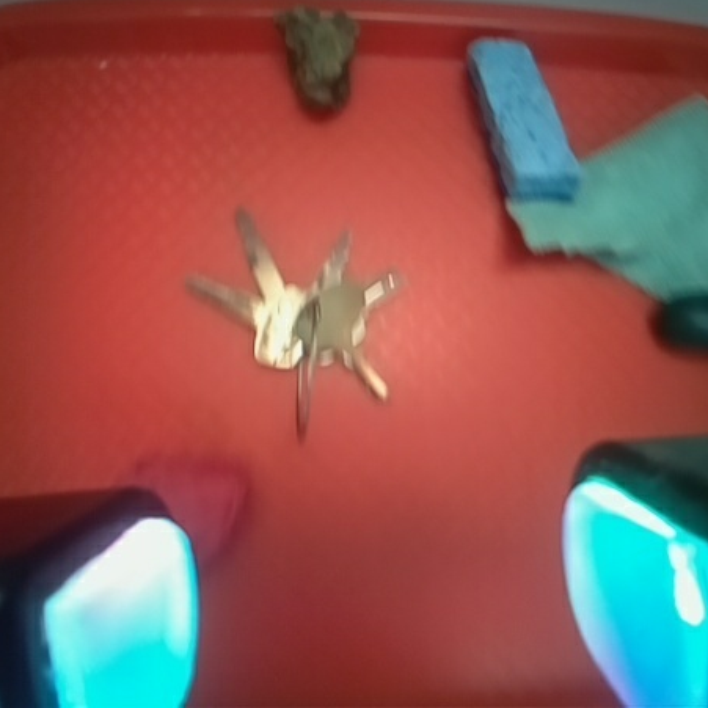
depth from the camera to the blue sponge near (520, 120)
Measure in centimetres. 20.4 centimetres.
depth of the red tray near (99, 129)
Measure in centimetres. 21.1 centimetres.
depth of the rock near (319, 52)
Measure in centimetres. 20.5 centimetres.
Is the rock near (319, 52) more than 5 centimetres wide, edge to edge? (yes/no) no
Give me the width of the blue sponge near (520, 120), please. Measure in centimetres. Maybe 2.9 centimetres.
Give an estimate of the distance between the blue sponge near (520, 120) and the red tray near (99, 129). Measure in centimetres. Approximately 17.4 centimetres.
